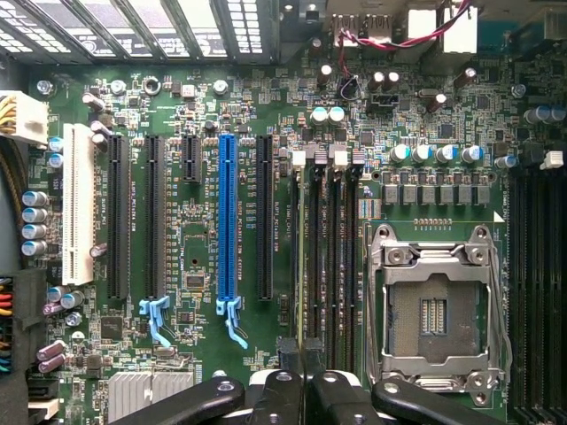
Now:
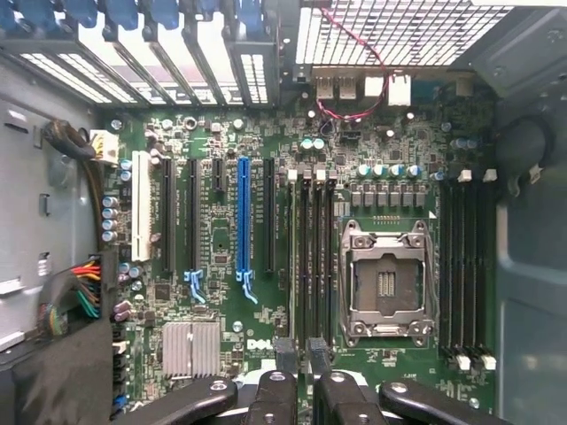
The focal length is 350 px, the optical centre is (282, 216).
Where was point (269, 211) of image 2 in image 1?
[265, 211]
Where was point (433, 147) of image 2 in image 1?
[499, 120]
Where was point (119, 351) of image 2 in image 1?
[45, 415]
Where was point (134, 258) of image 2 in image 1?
[65, 281]
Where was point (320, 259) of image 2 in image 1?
[338, 281]
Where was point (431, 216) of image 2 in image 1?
[496, 219]
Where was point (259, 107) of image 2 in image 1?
[250, 62]
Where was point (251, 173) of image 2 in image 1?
[238, 156]
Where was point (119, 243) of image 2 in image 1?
[49, 257]
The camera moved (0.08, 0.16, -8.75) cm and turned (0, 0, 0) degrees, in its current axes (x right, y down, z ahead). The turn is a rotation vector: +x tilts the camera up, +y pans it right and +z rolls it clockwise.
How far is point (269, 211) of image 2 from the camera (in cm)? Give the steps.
Same point in image 1: (265, 211)
Lens distortion: small
Without the rotation = (265, 211) rotated by (0, 0, 0) degrees = (265, 211)
Disparity in x = 265 - 269 = -4 px, too small to triangulate
Depth by eye ~ 28.1 cm
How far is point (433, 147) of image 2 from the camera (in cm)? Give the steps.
Same point in image 1: (499, 120)
Lens distortion: small
Without the rotation = (499, 120) rotated by (0, 0, 0) degrees = (499, 120)
Disparity in x = 499 - 433 = 66 px
Pixels from centre = 499 - 282 = 217 px
Depth = (focal length * move right - pixels from centre * move ahead) / disparity = (350 * 0.08 - 217 * (-8.75)) / 66 = (28 - (-1898.75)) / 66 = 1926.75 / 66 = 29.2 cm
